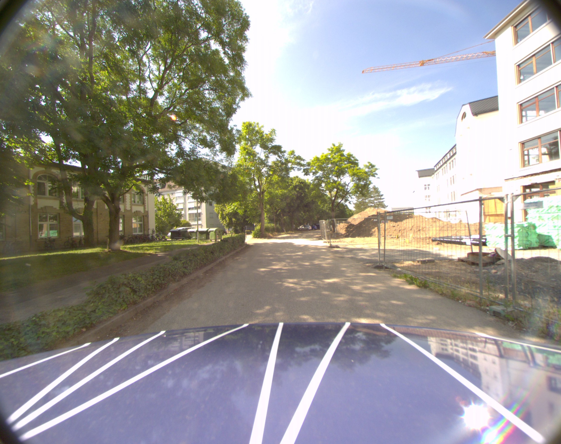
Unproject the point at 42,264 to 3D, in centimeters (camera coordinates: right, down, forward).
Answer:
(-1072, 179, 885)

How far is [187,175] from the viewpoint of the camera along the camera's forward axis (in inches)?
265

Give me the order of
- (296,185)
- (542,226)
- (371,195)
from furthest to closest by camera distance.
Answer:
(371,195)
(296,185)
(542,226)

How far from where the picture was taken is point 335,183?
2279cm

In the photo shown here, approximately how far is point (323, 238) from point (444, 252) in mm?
10869

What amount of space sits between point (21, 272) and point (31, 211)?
14.6 meters

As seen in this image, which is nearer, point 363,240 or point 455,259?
point 455,259

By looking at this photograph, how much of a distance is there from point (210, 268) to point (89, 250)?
13291mm

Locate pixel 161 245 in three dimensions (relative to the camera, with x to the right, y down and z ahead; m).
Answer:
(-10.20, 1.82, 16.69)

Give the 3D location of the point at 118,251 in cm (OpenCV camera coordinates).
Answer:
(-926, 155, 1121)

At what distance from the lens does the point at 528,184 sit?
18.4 m

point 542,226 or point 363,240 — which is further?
point 363,240

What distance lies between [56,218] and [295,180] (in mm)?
30928

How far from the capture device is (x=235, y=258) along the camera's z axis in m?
10.5

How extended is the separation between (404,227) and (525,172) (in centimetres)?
1212

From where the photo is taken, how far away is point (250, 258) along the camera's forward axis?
10540mm

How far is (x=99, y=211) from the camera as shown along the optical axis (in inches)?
800

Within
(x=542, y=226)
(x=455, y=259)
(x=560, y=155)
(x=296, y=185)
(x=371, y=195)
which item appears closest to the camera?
(x=455, y=259)

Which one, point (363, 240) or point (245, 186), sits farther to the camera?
point (363, 240)

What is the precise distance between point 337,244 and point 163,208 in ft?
119

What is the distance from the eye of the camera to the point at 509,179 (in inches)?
781

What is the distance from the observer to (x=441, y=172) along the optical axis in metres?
58.0

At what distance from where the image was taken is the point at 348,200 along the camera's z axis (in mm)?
28079
